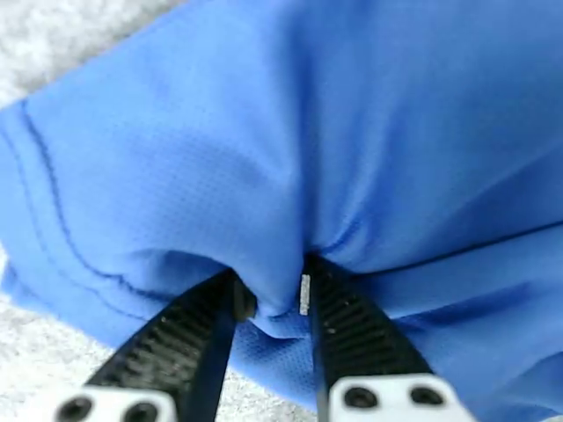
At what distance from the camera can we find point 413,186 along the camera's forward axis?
10.7 cm

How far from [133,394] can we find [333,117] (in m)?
0.074

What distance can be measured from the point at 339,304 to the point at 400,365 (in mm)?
23

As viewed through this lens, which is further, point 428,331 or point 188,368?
point 428,331

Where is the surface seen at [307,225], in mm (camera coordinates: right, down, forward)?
(10, 6, 113)

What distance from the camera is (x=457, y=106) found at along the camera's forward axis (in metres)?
0.098

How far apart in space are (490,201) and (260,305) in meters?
0.071

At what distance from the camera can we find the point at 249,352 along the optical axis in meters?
0.130

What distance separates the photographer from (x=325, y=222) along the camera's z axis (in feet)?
0.374

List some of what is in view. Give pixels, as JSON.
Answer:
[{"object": "blue cloth", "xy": [290, 132]}]

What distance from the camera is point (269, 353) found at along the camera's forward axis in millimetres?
131

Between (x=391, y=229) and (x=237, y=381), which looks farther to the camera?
(x=237, y=381)

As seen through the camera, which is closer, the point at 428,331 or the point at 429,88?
the point at 429,88

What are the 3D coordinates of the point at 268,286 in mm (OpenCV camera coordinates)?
(-1, 23, 114)

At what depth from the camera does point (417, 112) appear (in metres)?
0.098

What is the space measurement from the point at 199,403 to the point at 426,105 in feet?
0.278

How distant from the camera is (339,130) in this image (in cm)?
10.1

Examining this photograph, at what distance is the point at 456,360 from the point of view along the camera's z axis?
0.421 feet
